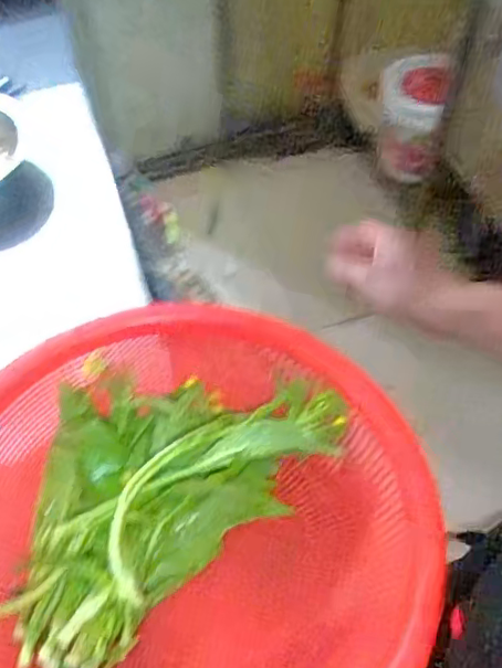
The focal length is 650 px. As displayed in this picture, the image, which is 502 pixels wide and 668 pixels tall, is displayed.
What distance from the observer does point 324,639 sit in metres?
0.51

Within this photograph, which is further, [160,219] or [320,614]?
[160,219]

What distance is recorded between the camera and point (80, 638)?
18.74 inches

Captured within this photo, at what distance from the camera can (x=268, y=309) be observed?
6.095ft

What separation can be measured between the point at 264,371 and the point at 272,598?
19.8 cm

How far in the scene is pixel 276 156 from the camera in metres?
2.21

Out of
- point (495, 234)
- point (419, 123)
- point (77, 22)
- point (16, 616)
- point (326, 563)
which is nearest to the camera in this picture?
point (16, 616)

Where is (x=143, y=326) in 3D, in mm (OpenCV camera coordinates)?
(-92, -6, 553)

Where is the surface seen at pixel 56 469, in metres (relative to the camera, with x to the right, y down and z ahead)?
(-0.161, 0.113, 0.525)

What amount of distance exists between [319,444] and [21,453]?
26.6 centimetres

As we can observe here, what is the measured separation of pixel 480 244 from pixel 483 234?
0.06m

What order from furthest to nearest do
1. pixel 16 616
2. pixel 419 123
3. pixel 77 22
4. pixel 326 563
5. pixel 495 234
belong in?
pixel 77 22 > pixel 419 123 > pixel 495 234 > pixel 326 563 > pixel 16 616

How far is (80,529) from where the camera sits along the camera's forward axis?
0.52 metres

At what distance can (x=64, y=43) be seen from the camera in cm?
213.8

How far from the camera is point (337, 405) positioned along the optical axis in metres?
0.53

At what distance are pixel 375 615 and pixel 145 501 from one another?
20.4 cm

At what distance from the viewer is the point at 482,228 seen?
4.723 feet

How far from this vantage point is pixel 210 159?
215.3cm

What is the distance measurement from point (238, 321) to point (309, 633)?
26.4cm

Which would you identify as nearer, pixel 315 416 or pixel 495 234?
pixel 315 416

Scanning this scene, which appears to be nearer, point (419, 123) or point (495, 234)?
point (495, 234)

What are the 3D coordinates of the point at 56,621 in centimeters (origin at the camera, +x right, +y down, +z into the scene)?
(-15.4, 22.8, 49.3)

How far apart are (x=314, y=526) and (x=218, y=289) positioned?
1.22 meters
